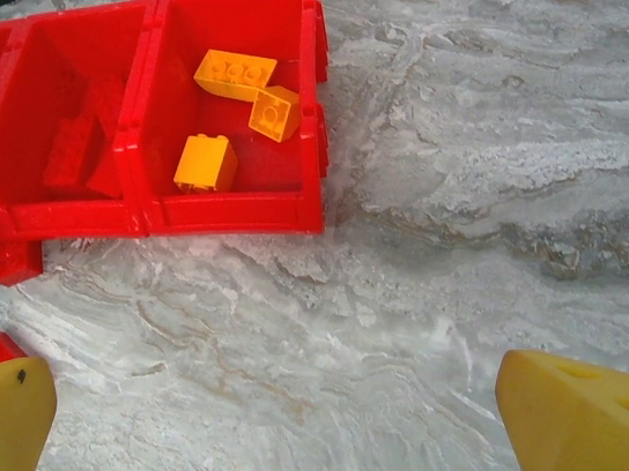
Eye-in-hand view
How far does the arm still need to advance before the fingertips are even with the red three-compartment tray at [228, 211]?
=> 7.7 inches ahead.
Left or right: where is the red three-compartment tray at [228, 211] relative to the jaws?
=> Going by the photo, left.
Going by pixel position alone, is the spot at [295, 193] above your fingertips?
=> Yes.
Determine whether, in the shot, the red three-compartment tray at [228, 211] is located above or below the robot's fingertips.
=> In the shot, the red three-compartment tray at [228, 211] is above the robot's fingertips.
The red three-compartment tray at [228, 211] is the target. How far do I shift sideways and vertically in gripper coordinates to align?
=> It's 1.1 inches to the left and 2.2 inches down.
